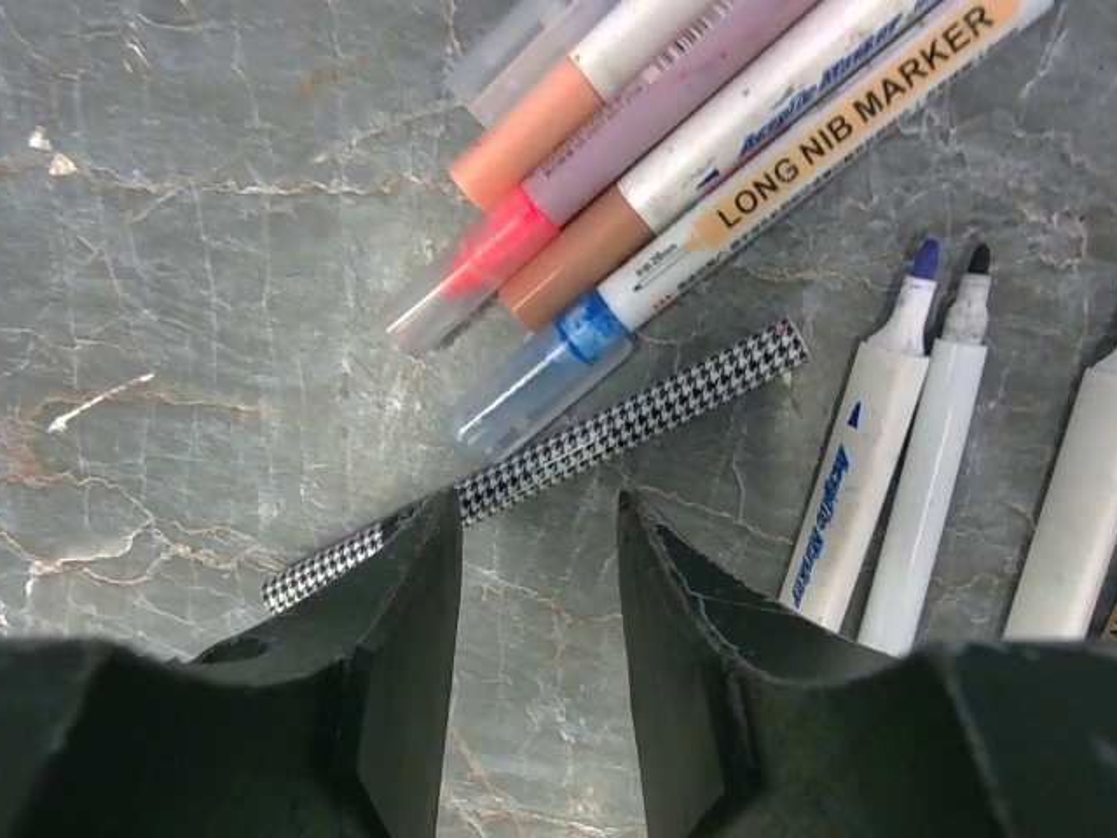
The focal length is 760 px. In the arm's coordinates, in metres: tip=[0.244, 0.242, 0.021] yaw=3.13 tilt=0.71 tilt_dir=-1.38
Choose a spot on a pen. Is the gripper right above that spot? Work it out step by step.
Pen: pixel (877, 405)
Going straight down, the gripper lands at: (549, 489)
Error right in the image ~ 0.063 m
Error up in the image ~ 0.022 m
Image right, in the arm's axes = (cos(yaw), sin(yaw)) = (cos(3.13), sin(3.13)) = (-1.000, 0.012)
Image up, in the arm's axes = (-sin(yaw), cos(yaw)) = (-0.012, -1.000)
Move = error right * image right + error up * image up = 0.063 * (-1.000, 0.012) + 0.022 * (-0.012, -1.000) = (-0.063, -0.021) m
Goal = tip + move = (0.244, 0.242) + (-0.063, -0.021) = (0.181, 0.221) m
Distance to move = sqrt((-0.063)**2 + (-0.021)**2) = 0.066 m
Lined up (within 0.02 m)? 0.066 >= 0.02, so no
